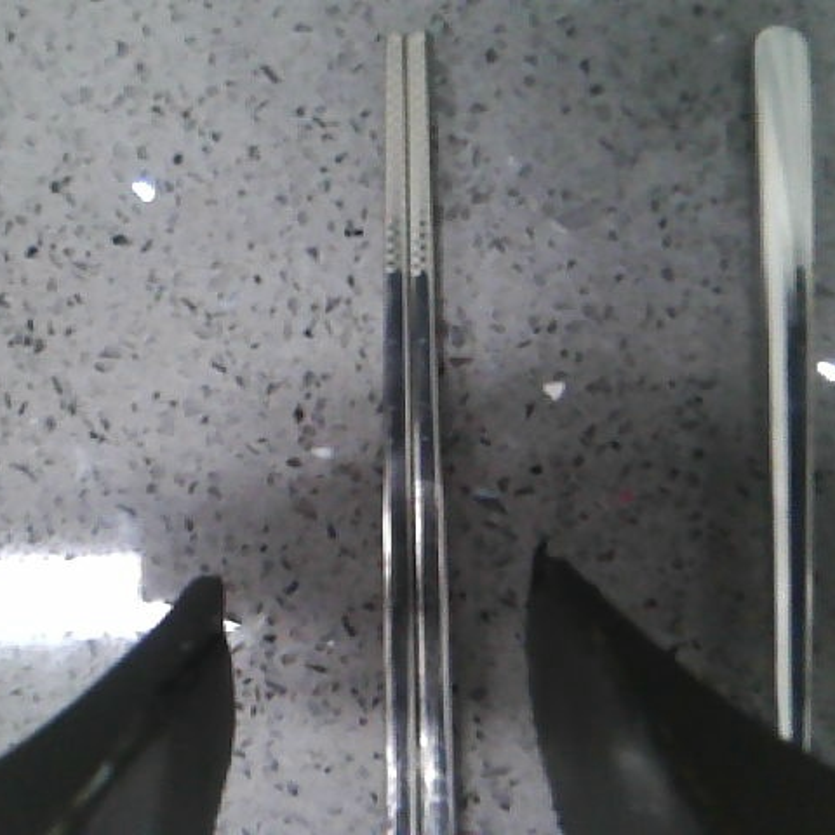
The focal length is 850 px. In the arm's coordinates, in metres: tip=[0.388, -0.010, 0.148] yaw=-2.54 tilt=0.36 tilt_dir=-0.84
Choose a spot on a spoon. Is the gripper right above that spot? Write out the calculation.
Spoon: pixel (787, 347)
Spot straight below the gripper: (393, 581)
Offset right in the image ≈ 0.066 m
Offset up in the image ≈ 0.040 m
Image right, in the arm's axes = (cos(yaw), sin(yaw)) = (cos(-2.54), sin(-2.54)) = (-0.824, -0.566)
Image up, in the arm's axes = (-sin(yaw), cos(yaw)) = (0.566, -0.824)
Move = offset right × image right + offset up × image up = 0.066 × (-0.824, -0.566) + 0.040 × (0.566, -0.824) = (-0.032, -0.070) m
Target = tip + move = (0.388, -0.010) + (-0.032, -0.070) = (0.356, -0.080) m
Distance to move = √((-0.032)² + (-0.070)²) = 0.077 m
Lined up (within 0.02 m)? 0.077 ≥ 0.02, so no
